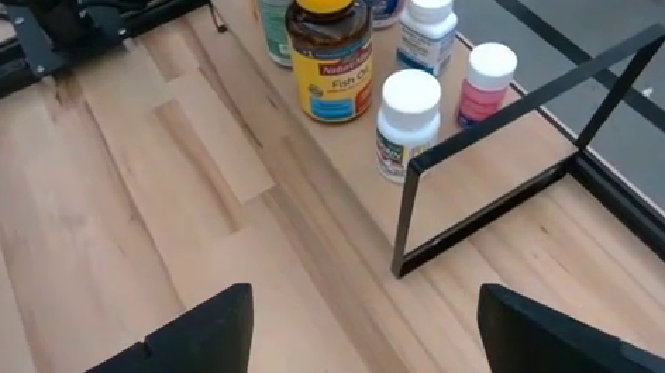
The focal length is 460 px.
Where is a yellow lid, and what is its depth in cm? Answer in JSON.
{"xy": [320, 2], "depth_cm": 34.3}
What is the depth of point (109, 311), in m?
0.427
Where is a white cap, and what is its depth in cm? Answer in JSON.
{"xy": [492, 57], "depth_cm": 37.3}
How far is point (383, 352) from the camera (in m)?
0.392
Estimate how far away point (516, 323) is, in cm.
8.8
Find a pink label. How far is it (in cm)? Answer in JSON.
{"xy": [479, 102], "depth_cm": 39.3}
